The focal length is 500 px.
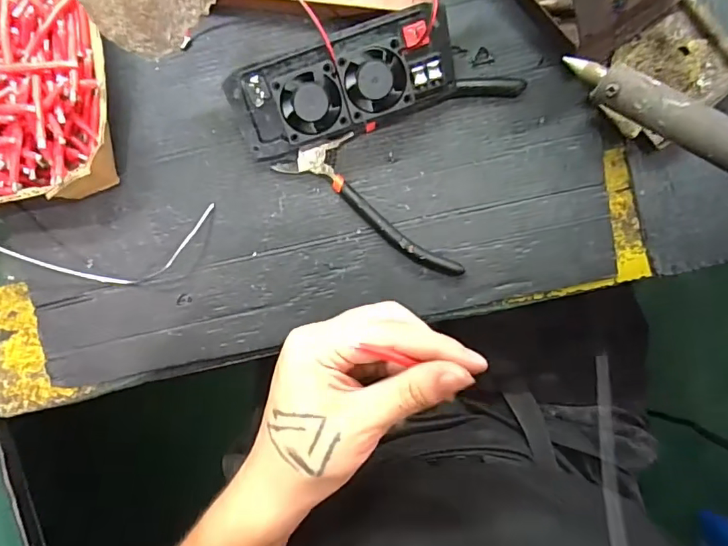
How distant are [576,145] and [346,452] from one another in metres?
0.248

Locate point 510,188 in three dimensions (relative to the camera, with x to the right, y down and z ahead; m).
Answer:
(0.097, -0.057, 0.348)

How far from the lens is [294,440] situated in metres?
0.249

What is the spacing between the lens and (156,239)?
34.6cm

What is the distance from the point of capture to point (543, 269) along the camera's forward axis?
14.01 inches

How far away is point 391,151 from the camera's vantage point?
1.132 ft

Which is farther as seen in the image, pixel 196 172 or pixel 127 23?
pixel 196 172

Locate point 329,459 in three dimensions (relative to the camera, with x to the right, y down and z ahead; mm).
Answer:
(-18, 90, 247)

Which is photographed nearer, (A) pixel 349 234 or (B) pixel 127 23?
(B) pixel 127 23

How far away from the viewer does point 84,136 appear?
12.68 inches

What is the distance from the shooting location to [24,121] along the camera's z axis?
28.6 cm

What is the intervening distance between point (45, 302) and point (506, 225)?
0.334m

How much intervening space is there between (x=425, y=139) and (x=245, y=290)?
0.531 ft

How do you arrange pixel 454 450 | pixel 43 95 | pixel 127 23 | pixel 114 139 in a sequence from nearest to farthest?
pixel 127 23
pixel 43 95
pixel 114 139
pixel 454 450

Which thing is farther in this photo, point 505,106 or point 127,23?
point 505,106

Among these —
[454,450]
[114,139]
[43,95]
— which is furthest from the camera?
[454,450]

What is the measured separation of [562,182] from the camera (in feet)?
1.149

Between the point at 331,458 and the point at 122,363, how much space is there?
194 millimetres

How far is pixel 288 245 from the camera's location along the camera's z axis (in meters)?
0.349

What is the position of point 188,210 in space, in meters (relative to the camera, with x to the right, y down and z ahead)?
(-0.124, -0.044, 0.345)

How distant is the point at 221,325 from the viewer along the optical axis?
14.00 inches

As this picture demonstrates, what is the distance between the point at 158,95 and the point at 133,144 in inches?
1.51

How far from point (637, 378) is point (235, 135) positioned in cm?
44.6
